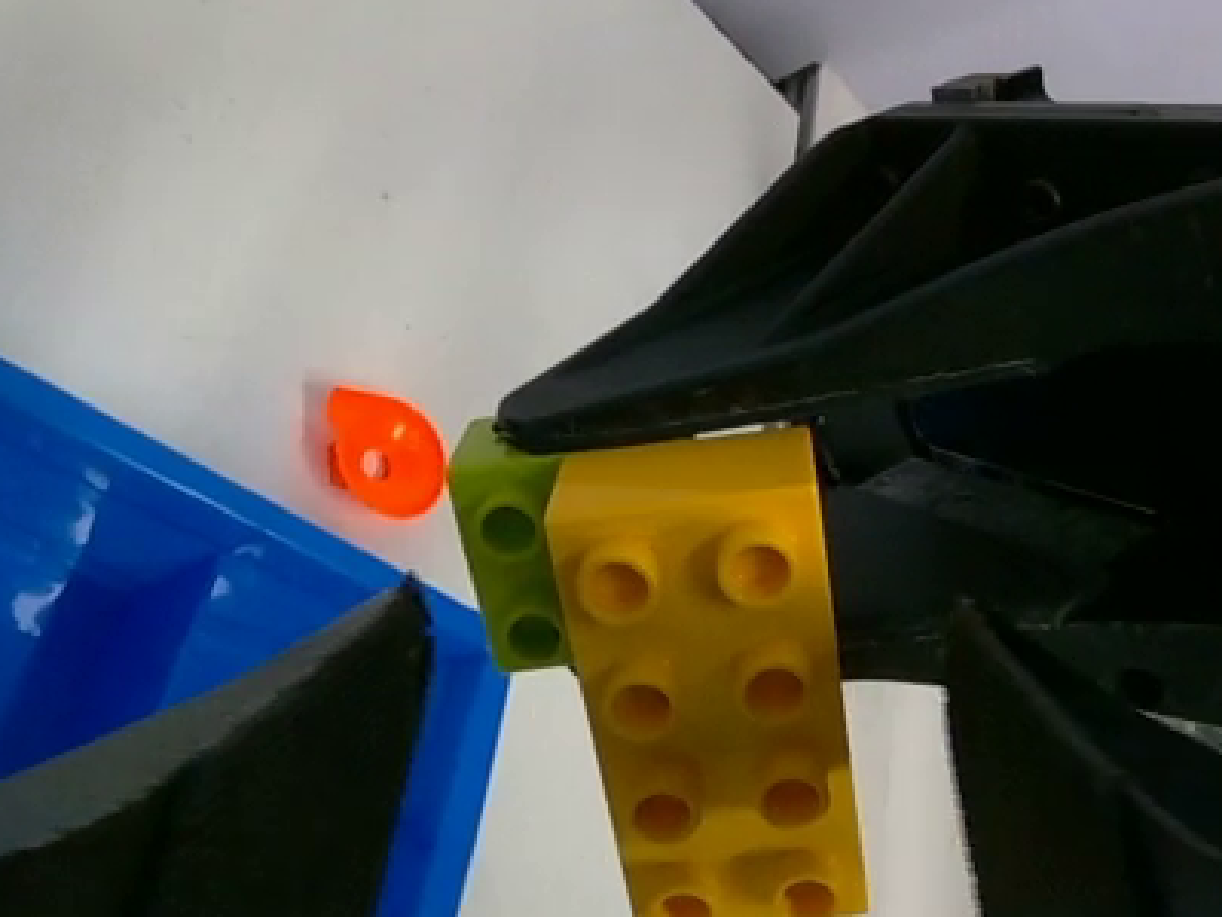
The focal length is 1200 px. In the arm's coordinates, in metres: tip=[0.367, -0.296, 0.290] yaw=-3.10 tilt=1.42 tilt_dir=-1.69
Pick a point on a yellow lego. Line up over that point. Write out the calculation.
Yellow lego: pixel (685, 548)
Going straight down, the gripper lands at: (678, 614)
Gap right in the image: about -0.011 m
Gap up in the image: about 0.002 m
Image right, in the arm's axes = (cos(yaw), sin(yaw)) = (cos(-3.10), sin(-3.10)) = (-0.999, -0.042)
Image up, in the arm's axes = (-sin(yaw), cos(yaw)) = (0.042, -0.999)
Move = gap right * image right + gap up * image up = -0.011 * (-0.999, -0.042) + 0.002 * (0.042, -0.999) = (0.011, -0.002) m
New position = tip + move = (0.367, -0.296) + (0.011, -0.002) = (0.378, -0.298) m
Distance to move = sqrt(0.011^2 + (-0.002)^2) = 0.011 m
Lined up before the move (within 0.02 m)? 0.011 < 0.02, so yes
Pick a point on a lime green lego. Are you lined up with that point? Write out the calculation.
Lime green lego: pixel (502, 487)
Going straight down, the gripper lands at: (678, 614)
Gap right in the image: about -0.019 m
Gap up in the image: about 0.016 m
Image right, in the arm's axes = (cos(yaw), sin(yaw)) = (cos(-3.10), sin(-3.10)) = (-0.999, -0.042)
Image up, in the arm's axes = (-sin(yaw), cos(yaw)) = (0.042, -0.999)
Move = gap right * image right + gap up * image up = -0.019 * (-0.999, -0.042) + 0.016 * (0.042, -0.999) = (0.020, -0.015) m
New position = tip + move = (0.367, -0.296) + (0.020, -0.015) = (0.387, -0.311) m
Distance to move = sqrt(0.020^2 + (-0.015)^2) = 0.025 m
Lined up (within 0.02 m)? 0.025 >= 0.02, so no
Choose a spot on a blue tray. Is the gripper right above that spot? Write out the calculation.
Blue tray: pixel (53, 579)
Going straight down, the gripper lands at: (678, 614)
Gap right in the image: about 0.005 m, ignoring height (the point only appears left of the landing spot because of the viewpoint)
Gap up in the image: about 0.078 m
Image right, in the arm's axes = (cos(yaw), sin(yaw)) = (cos(-3.10), sin(-3.10)) = (-0.999, -0.042)
Image up, in the arm's axes = (-sin(yaw), cos(yaw)) = (0.042, -0.999)
Move = gap right * image right + gap up * image up = 0.005 * (-0.999, -0.042) + 0.078 * (0.042, -0.999) = (-0.002, -0.078) m
New position = tip + move = (0.367, -0.296) + (-0.002, -0.078) = (0.365, -0.374) m
Distance to move = sqrt((-0.002)^2 + (-0.078)^2) = 0.078 m
Lined up (within 0.02 m)? 0.078 >= 0.02, so no
